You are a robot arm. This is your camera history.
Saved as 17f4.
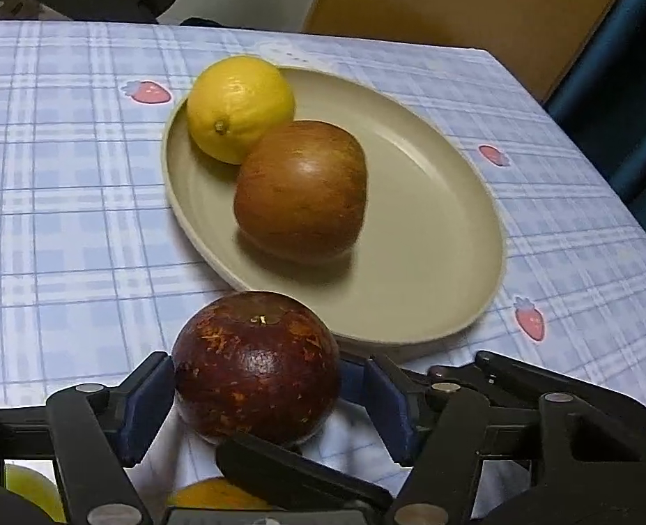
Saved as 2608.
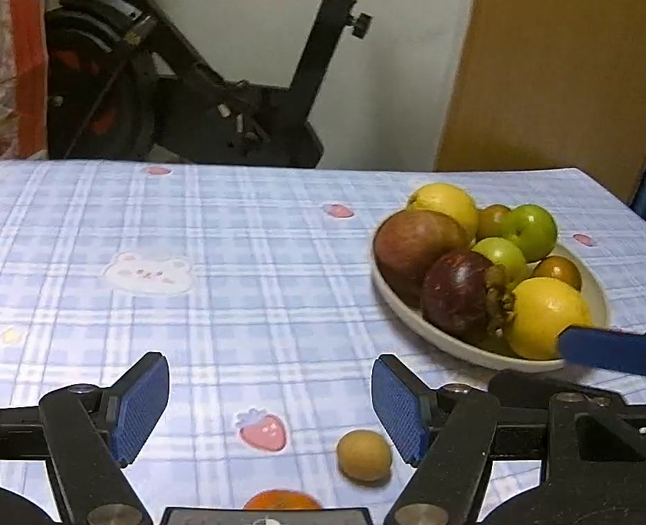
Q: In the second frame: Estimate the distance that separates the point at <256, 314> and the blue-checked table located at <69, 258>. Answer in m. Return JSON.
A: {"result_m": 0.142}
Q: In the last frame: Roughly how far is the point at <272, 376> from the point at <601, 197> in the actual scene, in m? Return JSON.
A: {"result_m": 0.513}
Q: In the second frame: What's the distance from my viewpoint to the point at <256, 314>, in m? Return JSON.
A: {"result_m": 0.328}
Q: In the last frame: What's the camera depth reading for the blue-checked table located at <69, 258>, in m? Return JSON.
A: {"result_m": 0.340}
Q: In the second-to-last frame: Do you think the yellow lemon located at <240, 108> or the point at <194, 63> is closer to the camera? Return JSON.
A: {"result": "yellow lemon located at <240, 108>"}
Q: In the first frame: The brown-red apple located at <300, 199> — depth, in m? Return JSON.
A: {"result_m": 0.202}
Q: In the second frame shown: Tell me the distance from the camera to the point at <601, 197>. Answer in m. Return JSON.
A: {"result_m": 0.597}
